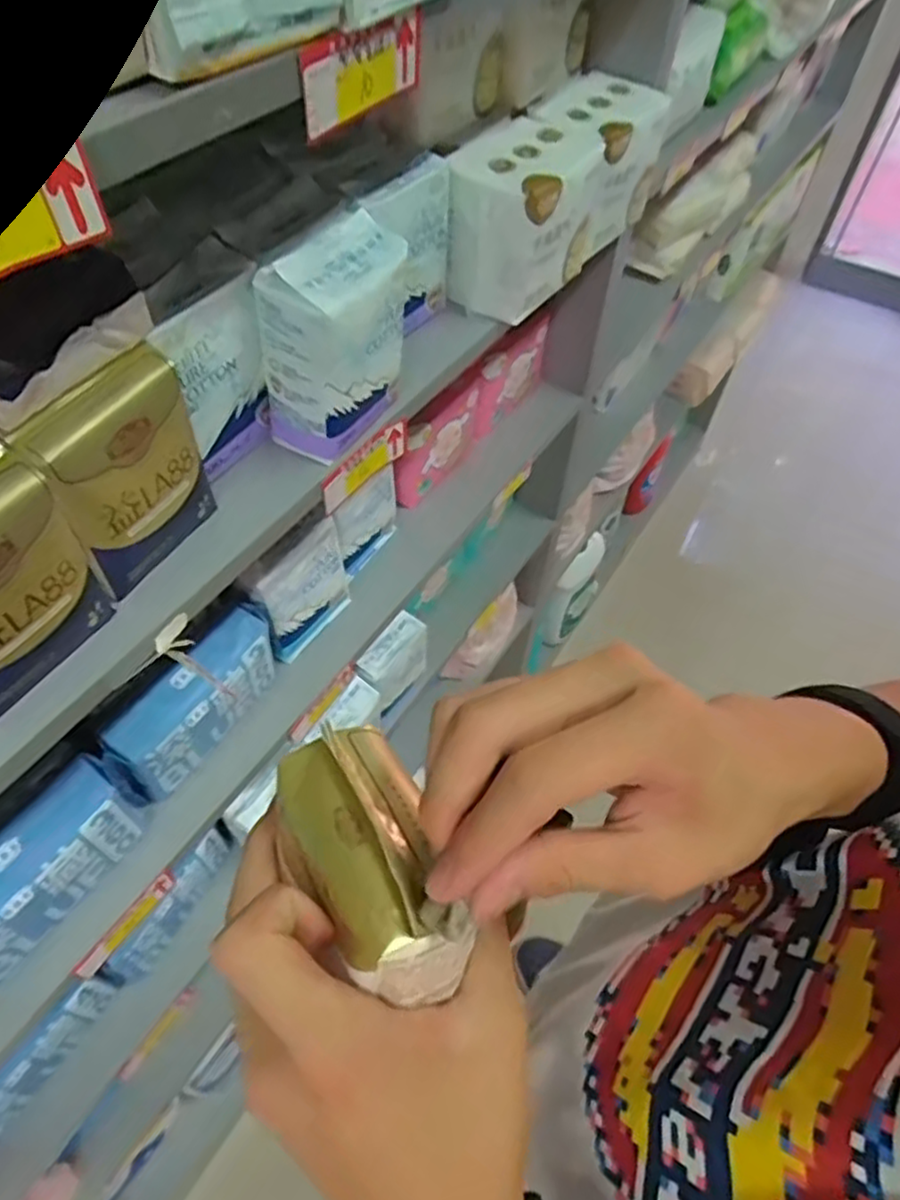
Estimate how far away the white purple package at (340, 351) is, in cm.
46.9
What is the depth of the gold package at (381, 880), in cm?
25.6
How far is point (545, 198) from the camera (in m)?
0.589
